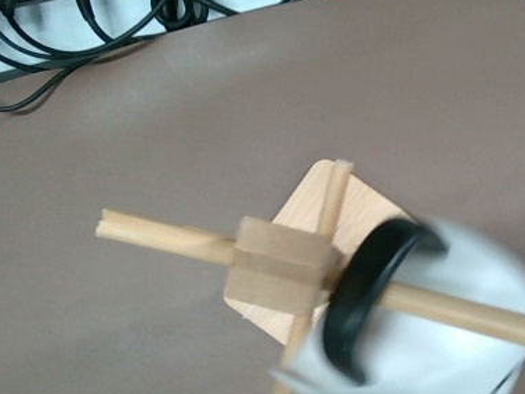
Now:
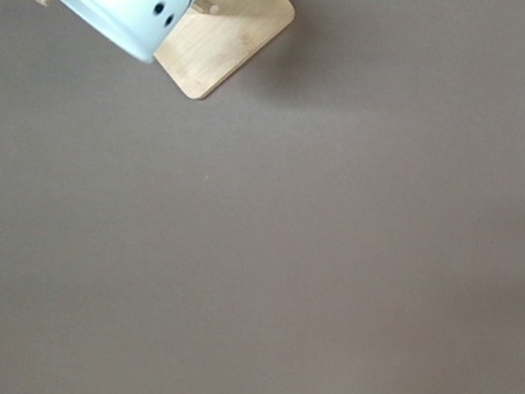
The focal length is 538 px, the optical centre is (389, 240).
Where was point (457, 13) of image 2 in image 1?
out of view
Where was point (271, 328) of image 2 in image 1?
out of view
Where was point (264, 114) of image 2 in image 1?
hidden
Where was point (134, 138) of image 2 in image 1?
out of view
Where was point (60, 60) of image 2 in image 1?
out of view
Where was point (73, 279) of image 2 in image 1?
out of view
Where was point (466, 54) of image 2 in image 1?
out of view
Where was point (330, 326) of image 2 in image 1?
out of view
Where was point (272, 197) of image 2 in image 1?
out of view
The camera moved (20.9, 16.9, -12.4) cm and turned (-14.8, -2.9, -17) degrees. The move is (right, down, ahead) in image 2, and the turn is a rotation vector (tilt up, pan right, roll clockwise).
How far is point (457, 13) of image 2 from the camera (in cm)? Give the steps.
In image 1: out of view, so can't triangulate
Depth ≈ 60.2 cm
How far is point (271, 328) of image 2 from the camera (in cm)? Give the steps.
In image 1: out of view, so can't triangulate
Depth ≈ 67.7 cm
